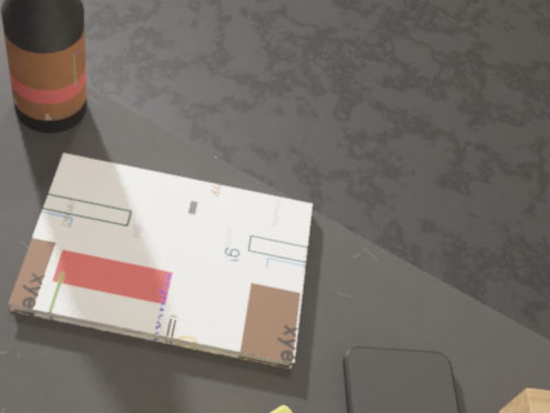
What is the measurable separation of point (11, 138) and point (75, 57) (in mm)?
89

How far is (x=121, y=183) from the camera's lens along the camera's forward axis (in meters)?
0.557

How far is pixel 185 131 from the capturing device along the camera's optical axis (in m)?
1.500

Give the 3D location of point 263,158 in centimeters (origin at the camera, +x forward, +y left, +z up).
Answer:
(149.6, 2.3, 9.3)

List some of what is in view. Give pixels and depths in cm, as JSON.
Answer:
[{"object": "book", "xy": [167, 261], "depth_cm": 52.7}, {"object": "bottle", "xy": [44, 42], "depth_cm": 50.9}]

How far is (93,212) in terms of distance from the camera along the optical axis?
1.768 feet

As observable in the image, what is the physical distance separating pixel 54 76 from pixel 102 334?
0.186 metres

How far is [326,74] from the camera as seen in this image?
5.437 ft

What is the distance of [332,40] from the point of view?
1722mm

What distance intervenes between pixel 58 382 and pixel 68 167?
16.3 cm

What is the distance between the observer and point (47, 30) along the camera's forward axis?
505mm

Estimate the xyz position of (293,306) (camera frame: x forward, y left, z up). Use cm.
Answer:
(52.5, -1.2, -6.8)

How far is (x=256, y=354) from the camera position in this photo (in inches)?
19.68

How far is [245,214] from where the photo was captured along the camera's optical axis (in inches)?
22.10
